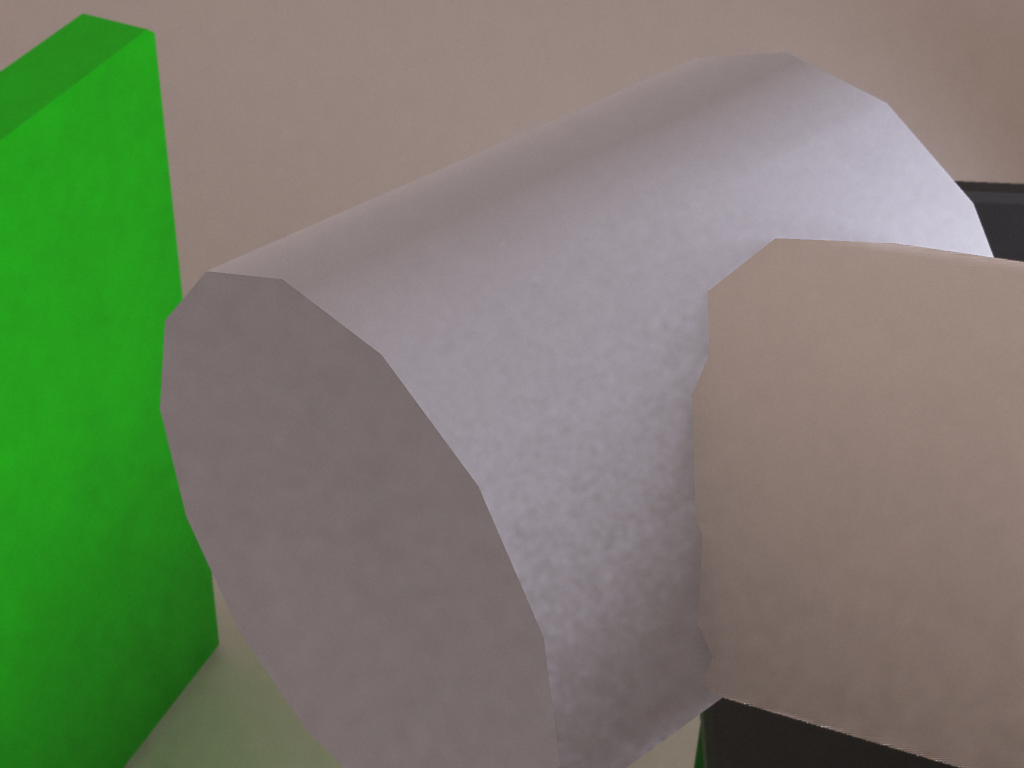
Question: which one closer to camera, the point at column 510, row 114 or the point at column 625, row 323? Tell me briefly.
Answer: Should be the point at column 625, row 323.

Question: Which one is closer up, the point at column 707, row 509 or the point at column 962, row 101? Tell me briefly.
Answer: The point at column 707, row 509, it seems.

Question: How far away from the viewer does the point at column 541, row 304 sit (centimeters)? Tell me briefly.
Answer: The camera is 25.9 cm from the point at column 541, row 304.

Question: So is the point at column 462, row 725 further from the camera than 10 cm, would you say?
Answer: yes

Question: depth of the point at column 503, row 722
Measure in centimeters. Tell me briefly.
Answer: Its depth is about 26.3 cm.

